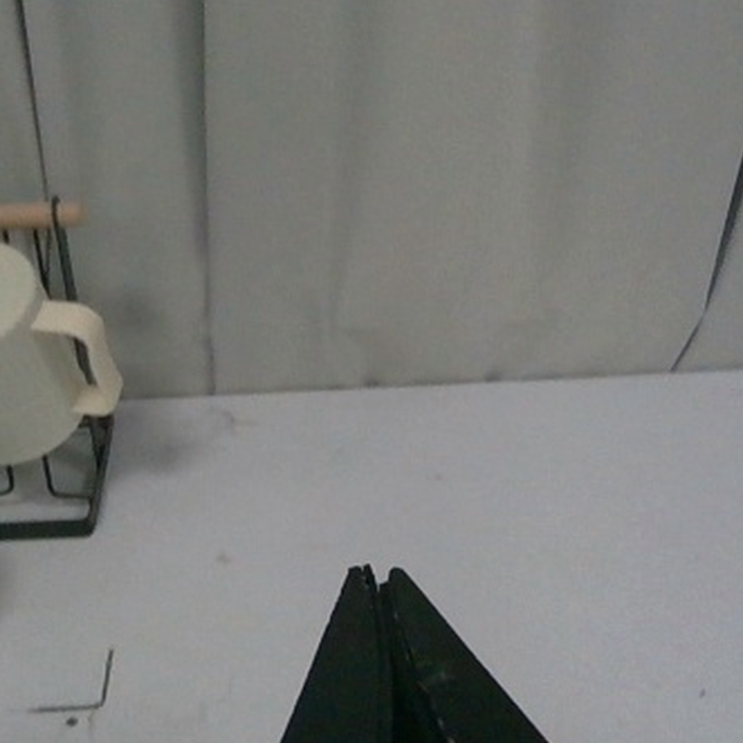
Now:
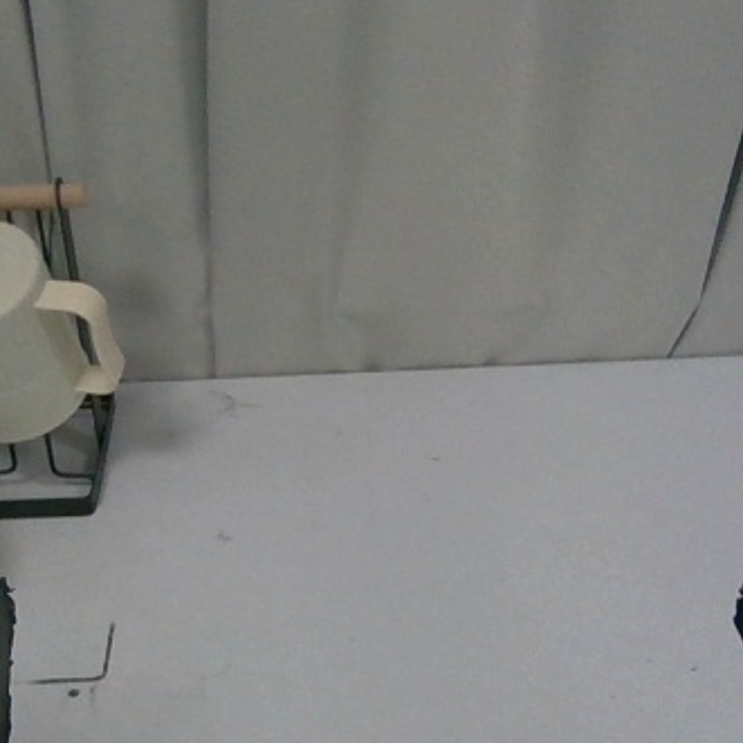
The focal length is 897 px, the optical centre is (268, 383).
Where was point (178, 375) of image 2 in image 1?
[177, 393]
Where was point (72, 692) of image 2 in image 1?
[71, 721]
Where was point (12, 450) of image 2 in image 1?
[9, 471]
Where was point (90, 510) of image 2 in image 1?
[89, 532]
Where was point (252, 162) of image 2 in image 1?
[251, 179]
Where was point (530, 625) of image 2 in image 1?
[536, 648]
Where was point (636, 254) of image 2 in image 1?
[639, 268]
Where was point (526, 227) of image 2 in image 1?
[528, 242]
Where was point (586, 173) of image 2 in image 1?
[588, 188]
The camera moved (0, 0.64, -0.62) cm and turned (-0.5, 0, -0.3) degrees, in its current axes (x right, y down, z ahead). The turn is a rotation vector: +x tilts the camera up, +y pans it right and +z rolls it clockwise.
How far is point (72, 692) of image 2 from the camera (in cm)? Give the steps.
Match in image 1: (71, 721)
Lens distortion: small
Without the rotation = (71, 721) rotated by (0.5, 0, 0.3) degrees = (70, 711)
Disparity in y = 711 − 692 = 19 px
Pixels from centre = 711 − 383 = 328 px
Depth = (focal length × move down − pixels from centre × move ahead) / disparity = (897 × 0.64 − 328 × (-0.62)) / 19 = (574.08 − (-203.36)) / 19 = 777.44 / 19 = 40.9 cm
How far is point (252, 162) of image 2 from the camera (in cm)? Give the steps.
Match in image 1: (251, 179)
Lens distortion: small
Without the rotation = (251, 179) rotated by (0.5, 0, 0.3) degrees = (252, 171)
Disparity in y = 171 − 162 = 9 px, too small to triangulate
Depth ≈ 54.7 cm
